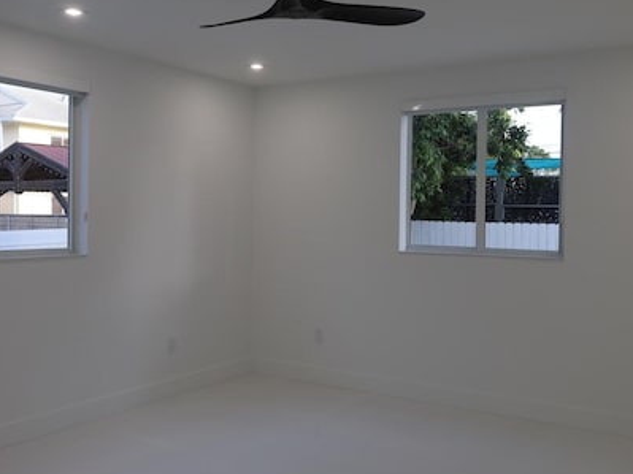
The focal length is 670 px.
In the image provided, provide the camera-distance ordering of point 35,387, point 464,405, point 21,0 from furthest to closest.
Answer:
point 464,405 → point 35,387 → point 21,0

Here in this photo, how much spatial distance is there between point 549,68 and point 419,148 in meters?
1.09

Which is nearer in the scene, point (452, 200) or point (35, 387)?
point (35, 387)

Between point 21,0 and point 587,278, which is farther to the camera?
point 587,278

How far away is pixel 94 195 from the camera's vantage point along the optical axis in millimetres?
4359

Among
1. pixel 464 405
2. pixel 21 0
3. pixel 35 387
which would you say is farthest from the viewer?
pixel 464 405

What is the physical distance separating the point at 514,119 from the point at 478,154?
0.34 metres

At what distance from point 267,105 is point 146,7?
2238mm

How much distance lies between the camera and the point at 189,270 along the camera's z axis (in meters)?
5.13

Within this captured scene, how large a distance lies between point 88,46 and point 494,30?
2530 millimetres

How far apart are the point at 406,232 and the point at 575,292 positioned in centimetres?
130

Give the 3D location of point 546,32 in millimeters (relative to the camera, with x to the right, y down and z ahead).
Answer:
(1342, -1196, 3925)

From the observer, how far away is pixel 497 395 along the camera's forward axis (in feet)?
15.4

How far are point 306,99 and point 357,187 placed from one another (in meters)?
0.87

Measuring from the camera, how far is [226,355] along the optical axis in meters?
5.50

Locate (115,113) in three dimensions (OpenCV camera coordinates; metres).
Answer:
(-1.36, -0.84, 4.47)

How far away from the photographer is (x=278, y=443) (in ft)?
13.2

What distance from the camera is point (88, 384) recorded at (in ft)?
14.3

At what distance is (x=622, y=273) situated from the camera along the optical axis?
4283 millimetres

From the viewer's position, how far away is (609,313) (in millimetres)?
4321

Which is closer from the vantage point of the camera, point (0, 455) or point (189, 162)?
point (0, 455)

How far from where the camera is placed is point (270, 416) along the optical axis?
14.9ft

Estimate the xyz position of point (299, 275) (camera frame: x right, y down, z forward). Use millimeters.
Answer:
(-146, 313, 5531)
